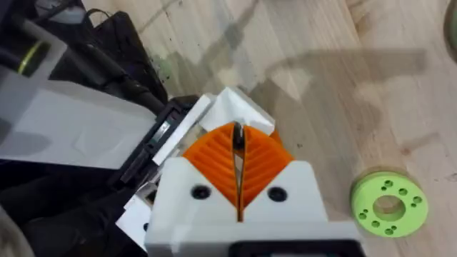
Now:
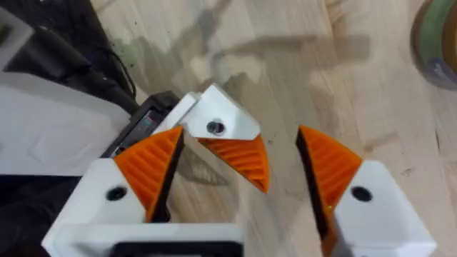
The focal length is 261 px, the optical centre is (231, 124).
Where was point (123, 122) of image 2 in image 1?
[150, 122]
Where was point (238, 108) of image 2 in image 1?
[251, 104]
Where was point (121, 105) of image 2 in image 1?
[150, 107]
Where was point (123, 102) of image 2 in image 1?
[151, 105]
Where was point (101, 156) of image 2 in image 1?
[132, 151]
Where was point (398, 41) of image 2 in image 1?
[430, 35]
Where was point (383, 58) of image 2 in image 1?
[414, 55]
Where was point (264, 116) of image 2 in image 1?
[291, 119]
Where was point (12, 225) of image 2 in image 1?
[73, 229]
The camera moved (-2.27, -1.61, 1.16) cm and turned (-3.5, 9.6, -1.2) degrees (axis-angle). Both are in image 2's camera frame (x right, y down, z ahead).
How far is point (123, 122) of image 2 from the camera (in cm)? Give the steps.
In image 1: (150, 122)
Lens distortion: small
Without the rotation = (150, 122) rotated by (3.5, -9.6, 1.2) degrees = (99, 103)
Shift in x = 99 - 123 = -24 px
Pixels from centre = 99 - 231 = -132 px
Depth = (focal length × move right - pixels from centre × move ahead) / shift = (261 × (-2.27) - (-132) × 1.16) / (-24) = (-592.47 - (-153.12)) / (-24) = -439.35 / (-24) = 18.3 cm
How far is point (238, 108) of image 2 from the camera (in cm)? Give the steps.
In image 1: (251, 104)
Lens distortion: small
Without the rotation = (251, 104) rotated by (3.5, -9.6, 1.2) degrees = (208, 88)
Shift in x = 208 - 238 = -30 px
Pixels from centre = 208 - 231 = -23 px
Depth = (focal length × move right - pixels from centre × move ahead) / shift = (261 × (-2.27) - (-23) × 1.16) / (-30) = (-592.47 - (-26.68)) / (-30) = -565.79 / (-30) = 18.9 cm
